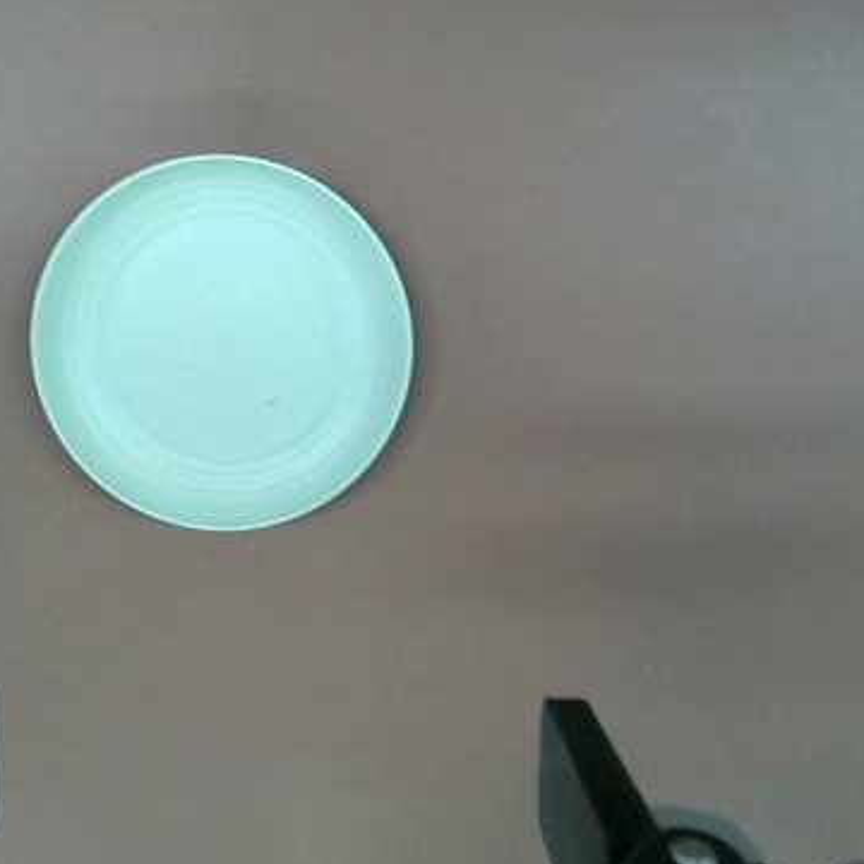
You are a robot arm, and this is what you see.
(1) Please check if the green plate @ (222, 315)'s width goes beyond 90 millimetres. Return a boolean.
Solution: True
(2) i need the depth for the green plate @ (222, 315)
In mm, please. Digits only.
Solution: 564
